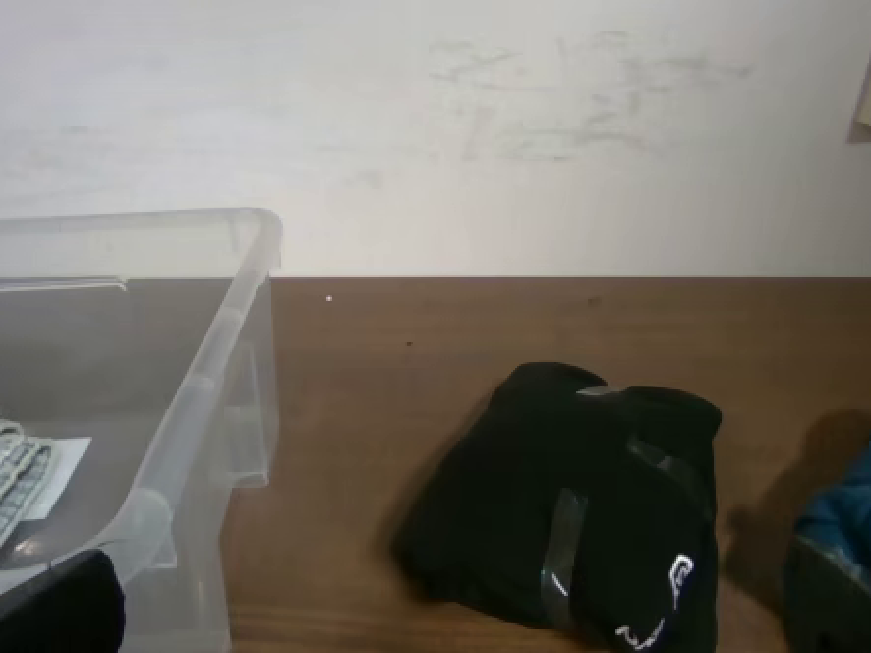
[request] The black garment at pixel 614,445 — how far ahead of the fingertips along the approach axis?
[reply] 7.5 in or so.
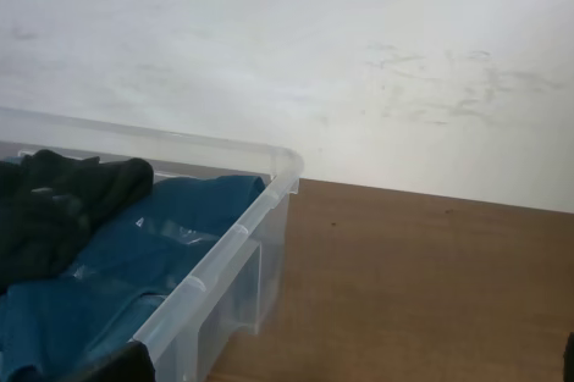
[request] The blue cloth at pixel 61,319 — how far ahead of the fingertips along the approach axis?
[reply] 3.6 in or so.
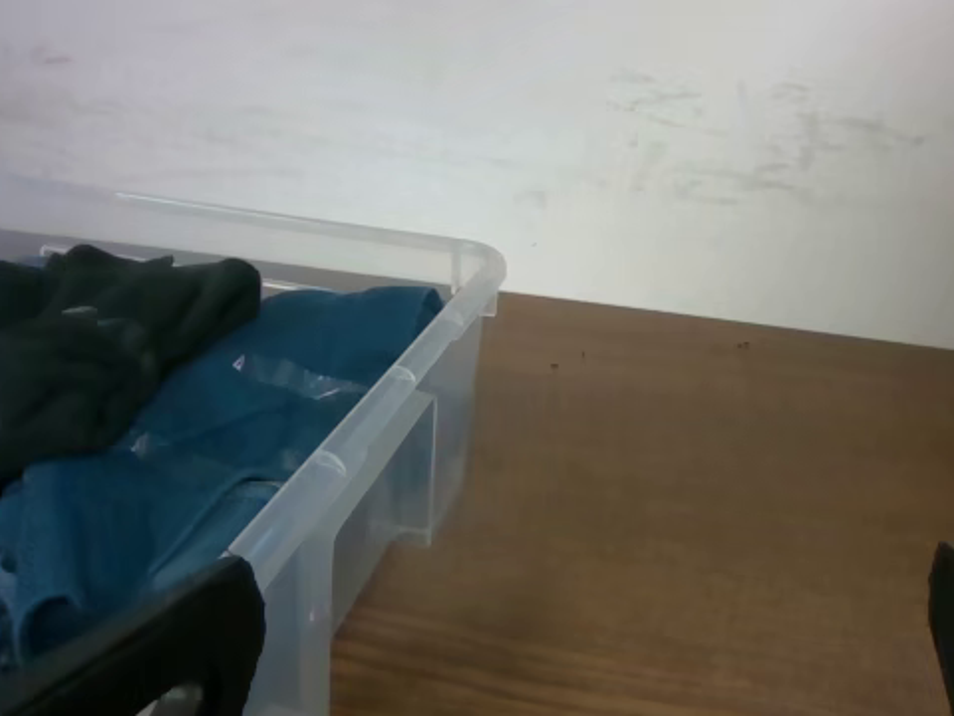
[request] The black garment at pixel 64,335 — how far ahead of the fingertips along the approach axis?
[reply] 6.1 in or so.
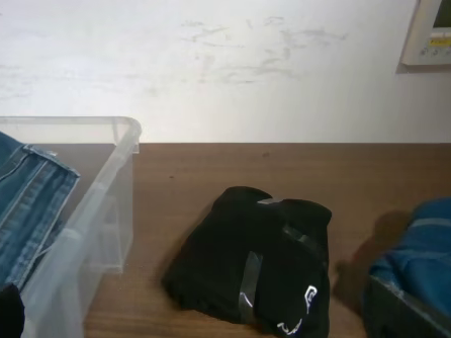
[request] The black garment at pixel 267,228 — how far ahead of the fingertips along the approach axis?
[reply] 7.6 in or so.
